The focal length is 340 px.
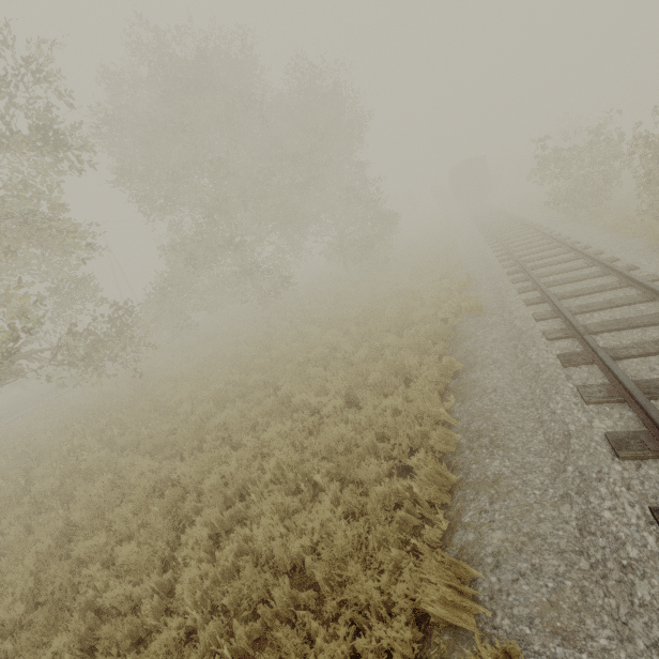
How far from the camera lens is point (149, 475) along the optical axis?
699 cm

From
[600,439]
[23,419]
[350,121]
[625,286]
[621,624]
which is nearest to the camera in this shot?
[621,624]

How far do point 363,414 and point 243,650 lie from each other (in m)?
3.58

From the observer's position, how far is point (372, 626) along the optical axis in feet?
11.3

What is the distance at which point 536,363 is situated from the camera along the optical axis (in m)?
5.90

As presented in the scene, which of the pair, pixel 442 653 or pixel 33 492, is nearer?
pixel 442 653

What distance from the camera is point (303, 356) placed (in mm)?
11141

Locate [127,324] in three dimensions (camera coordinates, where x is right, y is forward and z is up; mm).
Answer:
(-7485, 12598, 179)

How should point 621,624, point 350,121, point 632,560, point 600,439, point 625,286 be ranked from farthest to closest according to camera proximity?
point 350,121 > point 625,286 > point 600,439 > point 632,560 > point 621,624

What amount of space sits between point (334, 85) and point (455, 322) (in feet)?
54.1

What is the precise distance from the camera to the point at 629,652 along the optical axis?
2.40 m

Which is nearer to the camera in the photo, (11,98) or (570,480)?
(570,480)

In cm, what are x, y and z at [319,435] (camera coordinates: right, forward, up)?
(-20, 664, -206)

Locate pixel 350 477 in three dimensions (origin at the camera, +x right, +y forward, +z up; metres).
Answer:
(0.34, 5.70, -2.46)

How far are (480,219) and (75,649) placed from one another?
27.3m

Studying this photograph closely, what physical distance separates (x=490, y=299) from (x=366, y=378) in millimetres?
4576

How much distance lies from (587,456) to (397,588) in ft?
8.28

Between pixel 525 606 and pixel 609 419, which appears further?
pixel 609 419

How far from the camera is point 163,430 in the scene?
9550 millimetres

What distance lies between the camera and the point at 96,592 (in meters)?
4.86

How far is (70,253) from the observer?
7993 millimetres

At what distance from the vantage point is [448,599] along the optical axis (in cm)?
280

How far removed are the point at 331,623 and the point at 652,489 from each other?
333cm
